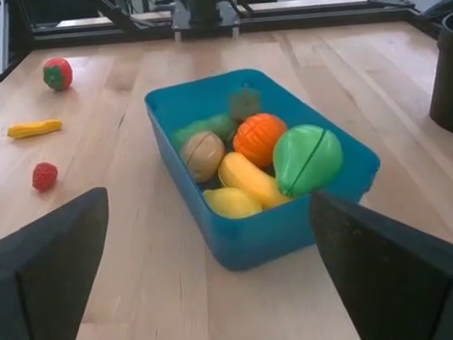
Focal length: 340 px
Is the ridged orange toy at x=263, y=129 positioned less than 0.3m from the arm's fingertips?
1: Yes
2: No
1
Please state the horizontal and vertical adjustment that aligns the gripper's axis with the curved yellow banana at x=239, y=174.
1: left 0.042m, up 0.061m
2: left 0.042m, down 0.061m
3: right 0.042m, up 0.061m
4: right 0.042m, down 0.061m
4
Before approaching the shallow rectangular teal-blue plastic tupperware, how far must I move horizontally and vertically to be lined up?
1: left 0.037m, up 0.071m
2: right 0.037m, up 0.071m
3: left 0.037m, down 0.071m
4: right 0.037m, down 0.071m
4
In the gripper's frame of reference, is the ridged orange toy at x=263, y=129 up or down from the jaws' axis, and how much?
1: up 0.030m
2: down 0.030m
2
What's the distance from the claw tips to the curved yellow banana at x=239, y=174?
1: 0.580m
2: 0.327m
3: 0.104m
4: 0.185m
4
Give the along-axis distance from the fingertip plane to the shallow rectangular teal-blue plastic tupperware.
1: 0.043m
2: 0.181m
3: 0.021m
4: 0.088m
4
